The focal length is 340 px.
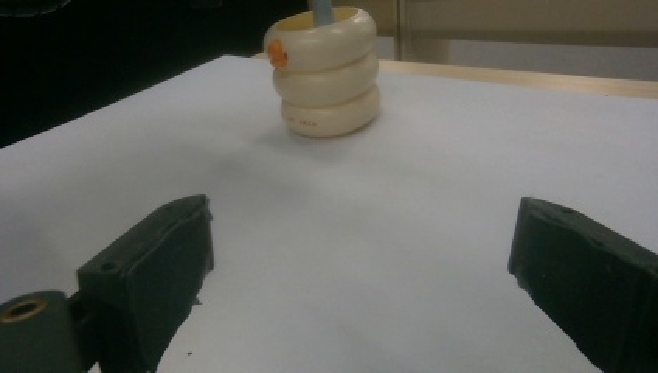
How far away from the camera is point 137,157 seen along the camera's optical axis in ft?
1.162

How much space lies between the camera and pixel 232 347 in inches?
6.85

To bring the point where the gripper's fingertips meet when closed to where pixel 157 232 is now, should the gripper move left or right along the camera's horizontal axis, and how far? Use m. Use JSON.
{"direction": "left", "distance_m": 0.044}

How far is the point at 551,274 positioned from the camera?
78 mm

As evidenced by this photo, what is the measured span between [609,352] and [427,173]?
206 millimetres

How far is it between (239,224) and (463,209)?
0.520 feet

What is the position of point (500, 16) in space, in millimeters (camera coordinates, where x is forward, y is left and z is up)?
(1471, -760, 754)

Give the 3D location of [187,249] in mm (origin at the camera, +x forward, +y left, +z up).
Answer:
(74, 31, -13)

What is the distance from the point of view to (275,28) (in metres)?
0.295

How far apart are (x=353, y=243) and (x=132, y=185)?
22.2 cm

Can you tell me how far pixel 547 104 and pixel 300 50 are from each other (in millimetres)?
239

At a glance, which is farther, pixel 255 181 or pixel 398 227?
pixel 255 181

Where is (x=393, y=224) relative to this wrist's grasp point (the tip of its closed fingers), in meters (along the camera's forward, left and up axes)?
(0.114, -0.035, -0.016)

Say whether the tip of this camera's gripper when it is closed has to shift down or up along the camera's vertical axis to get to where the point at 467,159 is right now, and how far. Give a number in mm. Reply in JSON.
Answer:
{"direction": "up", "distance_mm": 31}

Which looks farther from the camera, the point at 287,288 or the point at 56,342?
the point at 287,288

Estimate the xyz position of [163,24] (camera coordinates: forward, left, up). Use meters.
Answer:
(0.630, 0.309, 0.308)

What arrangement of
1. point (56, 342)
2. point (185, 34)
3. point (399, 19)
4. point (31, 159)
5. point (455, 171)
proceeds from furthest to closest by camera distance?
1. point (399, 19)
2. point (185, 34)
3. point (31, 159)
4. point (455, 171)
5. point (56, 342)

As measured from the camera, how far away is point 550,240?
3.05 inches

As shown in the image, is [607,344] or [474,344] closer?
[607,344]

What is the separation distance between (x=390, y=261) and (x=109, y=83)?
24.28 inches

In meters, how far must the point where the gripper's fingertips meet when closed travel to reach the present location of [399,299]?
0.092

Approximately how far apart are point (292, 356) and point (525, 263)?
12.3cm

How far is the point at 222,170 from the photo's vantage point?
1.019ft

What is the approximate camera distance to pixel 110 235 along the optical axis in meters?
0.259

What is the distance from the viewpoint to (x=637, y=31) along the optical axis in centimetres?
126.6

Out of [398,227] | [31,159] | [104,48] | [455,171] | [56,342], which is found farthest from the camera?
[104,48]

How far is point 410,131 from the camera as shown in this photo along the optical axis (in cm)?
31.8
